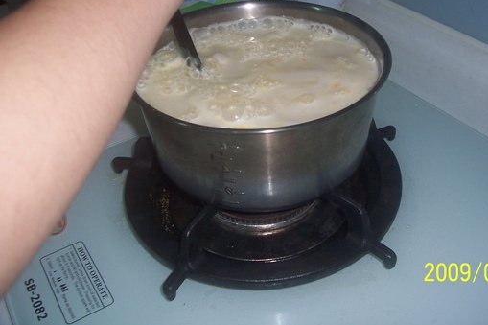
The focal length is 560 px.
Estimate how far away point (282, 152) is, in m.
0.429
